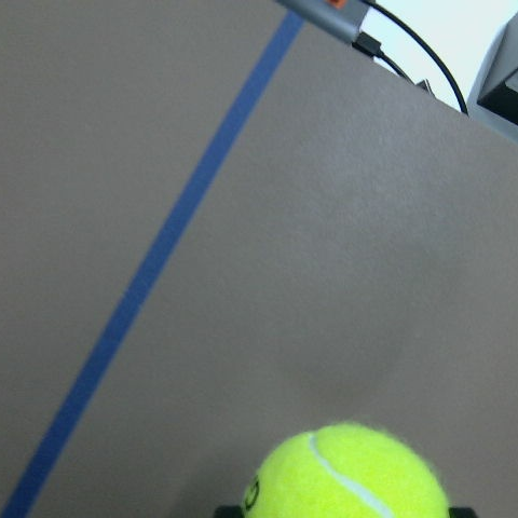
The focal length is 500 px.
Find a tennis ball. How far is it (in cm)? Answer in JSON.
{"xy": [348, 469], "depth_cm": 13.0}
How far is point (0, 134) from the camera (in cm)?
28.4
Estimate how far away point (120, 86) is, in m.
0.29
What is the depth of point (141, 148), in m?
0.29
